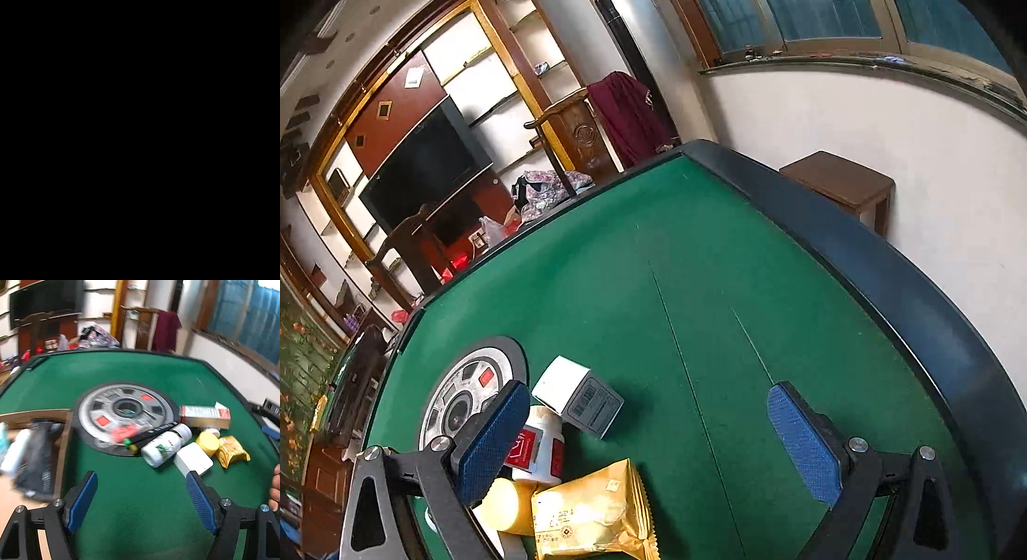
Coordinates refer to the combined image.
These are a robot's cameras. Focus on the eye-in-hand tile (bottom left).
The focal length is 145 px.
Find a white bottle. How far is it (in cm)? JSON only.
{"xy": [161, 447], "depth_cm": 19.5}
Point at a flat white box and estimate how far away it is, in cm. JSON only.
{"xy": [195, 461], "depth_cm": 19.8}
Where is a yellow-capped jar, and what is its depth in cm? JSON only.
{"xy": [207, 443], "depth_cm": 21.9}
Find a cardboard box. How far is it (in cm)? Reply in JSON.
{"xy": [25, 414], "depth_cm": 19.1}
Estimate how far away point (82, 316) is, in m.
1.438
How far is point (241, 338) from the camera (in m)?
1.023
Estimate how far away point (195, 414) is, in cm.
23.3
